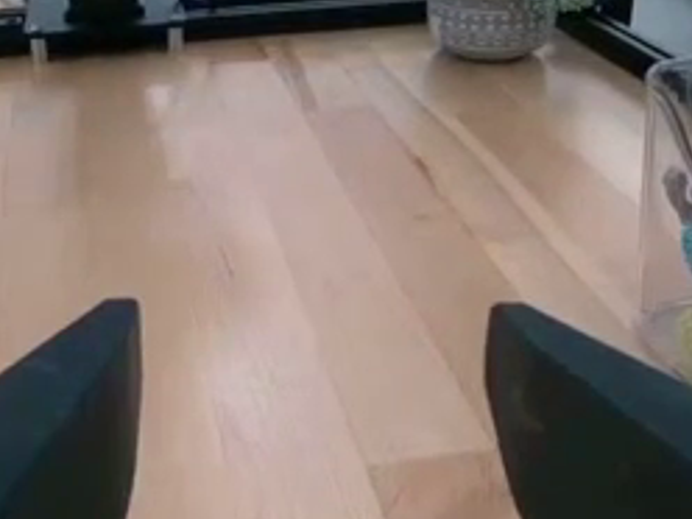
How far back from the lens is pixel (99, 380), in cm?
about 8.6 centimeters
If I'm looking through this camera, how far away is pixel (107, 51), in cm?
about 69.2 centimeters
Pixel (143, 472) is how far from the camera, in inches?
about 12.3 inches
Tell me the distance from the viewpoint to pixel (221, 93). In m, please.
about 0.616 meters
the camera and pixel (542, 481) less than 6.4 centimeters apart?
nope
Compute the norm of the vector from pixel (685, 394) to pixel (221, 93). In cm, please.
about 55.5 centimeters
